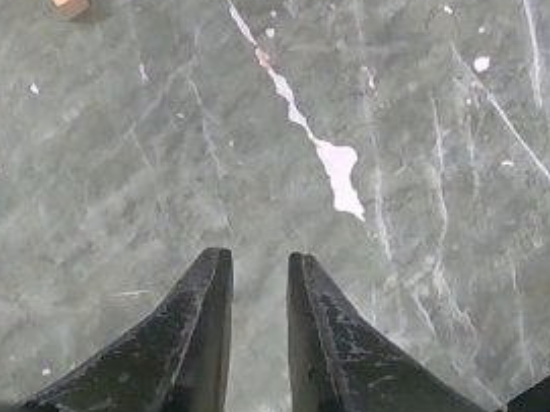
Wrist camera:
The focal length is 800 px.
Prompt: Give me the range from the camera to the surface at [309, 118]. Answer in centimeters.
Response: approx. 35 cm

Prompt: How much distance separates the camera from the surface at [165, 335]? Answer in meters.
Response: approx. 0.10 m

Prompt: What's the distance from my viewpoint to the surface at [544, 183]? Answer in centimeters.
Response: approx. 36 cm

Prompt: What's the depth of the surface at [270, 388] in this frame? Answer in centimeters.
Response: approx. 35 cm

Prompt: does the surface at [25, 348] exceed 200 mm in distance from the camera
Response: yes

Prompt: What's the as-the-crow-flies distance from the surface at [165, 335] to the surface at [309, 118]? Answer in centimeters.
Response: approx. 26 cm

